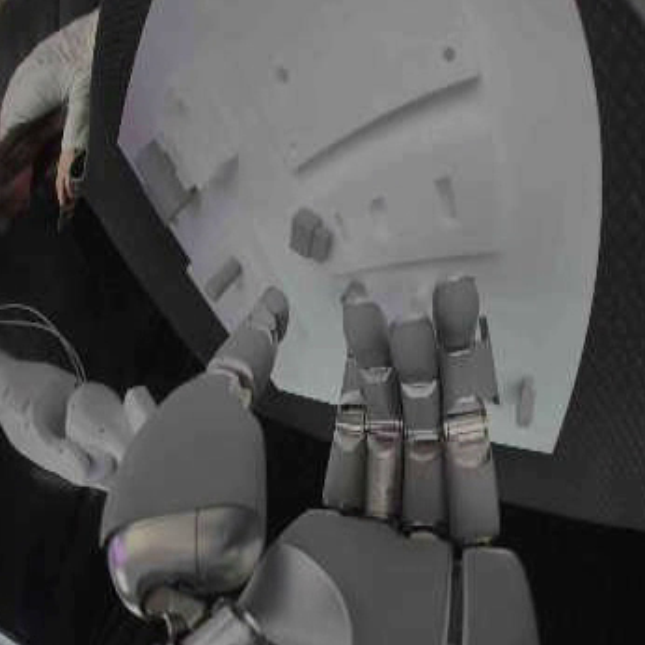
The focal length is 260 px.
In this image, the depth of the spot at pixel [176, 373] is roughly 42.3 inches.
Comparing the spot at pixel [133, 241] and the spot at pixel [148, 345], the more distant object is the spot at pixel [148, 345].
From where the picture was taken, the spot at pixel [487, 252] is about 4.5 inches away.
Comparing the spot at pixel [319, 148] with the spot at pixel [286, 368], the object at greater depth is the spot at pixel [286, 368].
